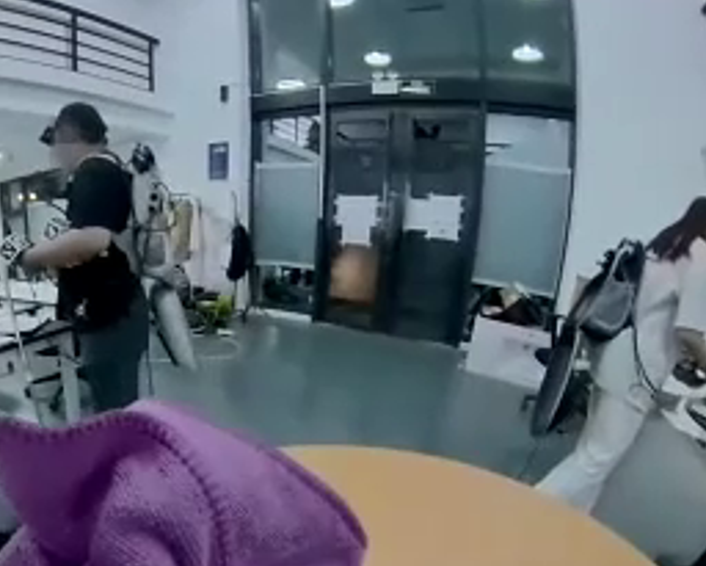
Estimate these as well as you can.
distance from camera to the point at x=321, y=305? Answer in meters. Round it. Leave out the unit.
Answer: 5.2
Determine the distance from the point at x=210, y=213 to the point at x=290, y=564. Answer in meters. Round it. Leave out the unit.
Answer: 5.3
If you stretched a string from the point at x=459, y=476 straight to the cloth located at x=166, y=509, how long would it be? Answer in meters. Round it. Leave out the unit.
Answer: 0.8
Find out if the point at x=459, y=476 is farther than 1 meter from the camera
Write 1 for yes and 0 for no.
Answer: 0
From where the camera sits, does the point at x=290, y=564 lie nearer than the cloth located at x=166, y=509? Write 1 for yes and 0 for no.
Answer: 0
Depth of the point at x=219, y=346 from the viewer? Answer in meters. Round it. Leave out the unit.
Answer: 3.9
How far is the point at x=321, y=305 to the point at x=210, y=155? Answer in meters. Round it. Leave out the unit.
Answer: 2.3
